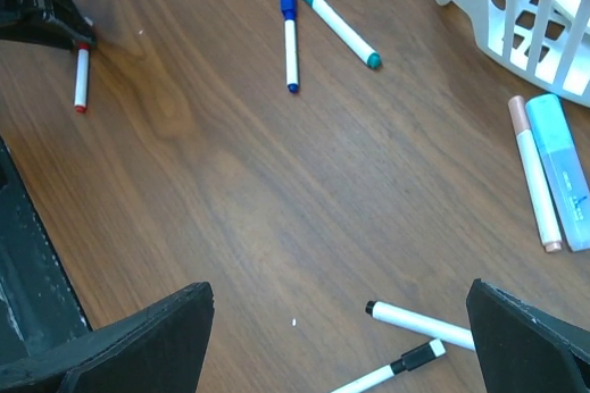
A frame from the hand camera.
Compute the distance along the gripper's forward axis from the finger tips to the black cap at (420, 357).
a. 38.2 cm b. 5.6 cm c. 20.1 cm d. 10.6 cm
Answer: b
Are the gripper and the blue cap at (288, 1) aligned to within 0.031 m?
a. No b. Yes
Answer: a
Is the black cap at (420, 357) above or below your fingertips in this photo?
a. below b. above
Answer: a
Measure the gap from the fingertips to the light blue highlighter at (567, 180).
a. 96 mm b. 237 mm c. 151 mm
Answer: b
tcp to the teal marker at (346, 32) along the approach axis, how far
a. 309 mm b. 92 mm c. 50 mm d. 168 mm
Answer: a
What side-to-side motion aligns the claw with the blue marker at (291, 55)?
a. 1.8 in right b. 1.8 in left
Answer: b
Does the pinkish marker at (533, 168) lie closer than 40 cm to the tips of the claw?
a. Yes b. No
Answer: a
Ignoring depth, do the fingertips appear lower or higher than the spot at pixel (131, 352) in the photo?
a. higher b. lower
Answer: a
